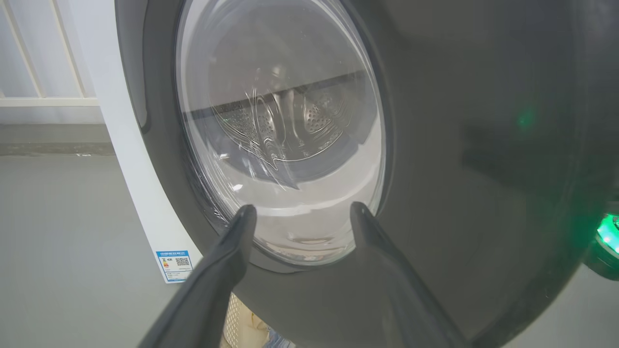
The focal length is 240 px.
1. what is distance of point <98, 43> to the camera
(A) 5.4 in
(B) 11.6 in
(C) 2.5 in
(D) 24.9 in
B
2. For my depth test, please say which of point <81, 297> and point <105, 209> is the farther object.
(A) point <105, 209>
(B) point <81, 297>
A
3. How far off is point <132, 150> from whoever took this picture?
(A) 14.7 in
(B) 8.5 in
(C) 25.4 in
A
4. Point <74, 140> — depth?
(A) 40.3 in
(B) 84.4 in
A
